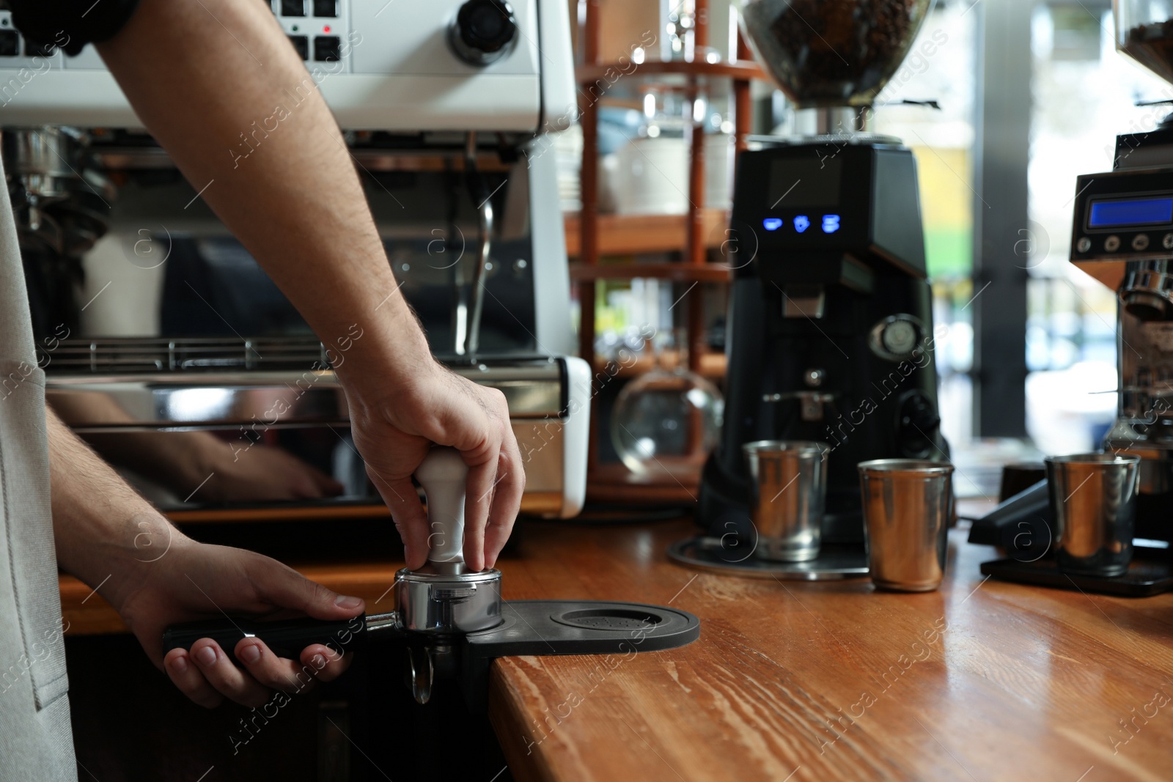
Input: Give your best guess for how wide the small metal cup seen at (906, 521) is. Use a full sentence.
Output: To grasp the small metal cup seen at (906, 521), the gripper must open about 6 cm.
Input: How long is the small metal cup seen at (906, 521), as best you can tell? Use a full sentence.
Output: Taking its longest dimension, the small metal cup seen at (906, 521) measures about 9 cm.
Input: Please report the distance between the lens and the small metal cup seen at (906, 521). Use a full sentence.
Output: Seen from the camera, the small metal cup seen at (906, 521) lies at a depth of 113 cm.
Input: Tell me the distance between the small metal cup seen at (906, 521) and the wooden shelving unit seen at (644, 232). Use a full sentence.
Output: The vector from the small metal cup seen at (906, 521) to the wooden shelving unit seen at (644, 232) has a length of 94 cm.
